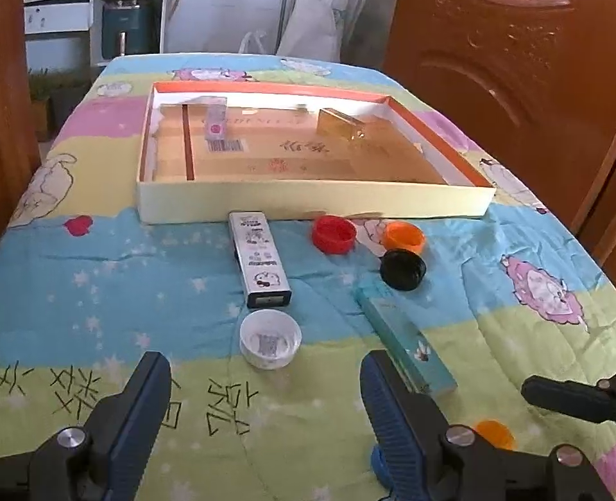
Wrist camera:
estimated depth of the white cap near x=271, y=338	198 millimetres
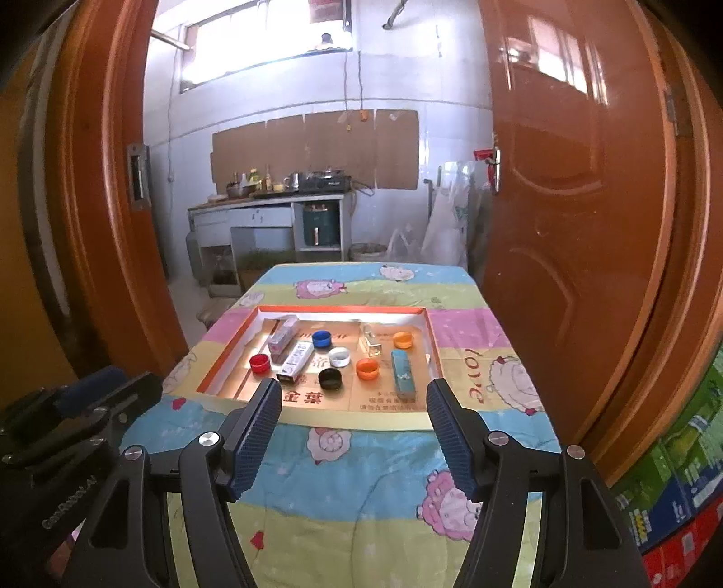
estimated depth of the shallow tray near x=431, y=343	396 millimetres
